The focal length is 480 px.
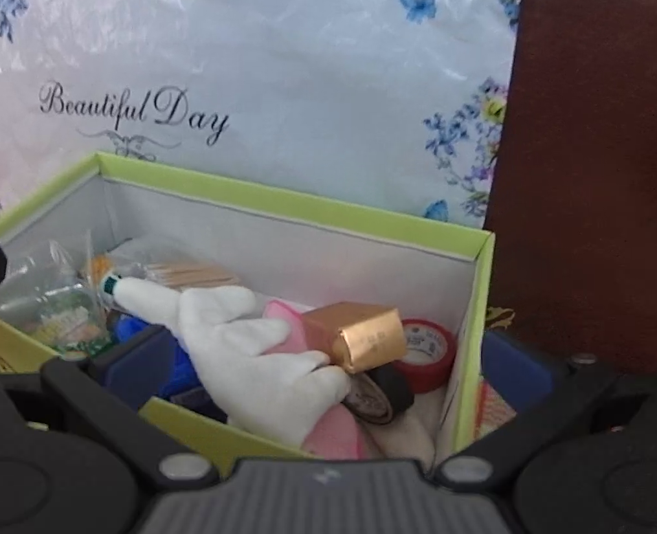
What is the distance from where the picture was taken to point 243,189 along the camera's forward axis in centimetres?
29.0

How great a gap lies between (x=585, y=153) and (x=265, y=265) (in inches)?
8.23

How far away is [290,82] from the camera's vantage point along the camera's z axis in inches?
9.80

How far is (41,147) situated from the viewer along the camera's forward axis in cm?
33.7

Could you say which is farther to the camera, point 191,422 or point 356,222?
point 356,222

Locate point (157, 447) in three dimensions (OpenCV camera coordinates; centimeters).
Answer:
(-2.5, 2.7, 6.4)

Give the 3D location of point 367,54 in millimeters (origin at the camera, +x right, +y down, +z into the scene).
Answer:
(20, -108, 229)

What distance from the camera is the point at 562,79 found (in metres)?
0.21

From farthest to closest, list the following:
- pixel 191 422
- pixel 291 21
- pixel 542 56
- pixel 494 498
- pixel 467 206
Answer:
1. pixel 467 206
2. pixel 291 21
3. pixel 542 56
4. pixel 191 422
5. pixel 494 498

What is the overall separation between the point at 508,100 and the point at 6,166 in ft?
1.36

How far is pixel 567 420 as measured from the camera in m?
0.07

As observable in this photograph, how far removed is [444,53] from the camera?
21.8 centimetres

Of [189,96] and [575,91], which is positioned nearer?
[575,91]

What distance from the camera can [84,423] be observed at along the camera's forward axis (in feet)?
0.23

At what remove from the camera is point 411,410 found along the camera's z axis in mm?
267

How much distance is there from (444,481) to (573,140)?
21.9cm
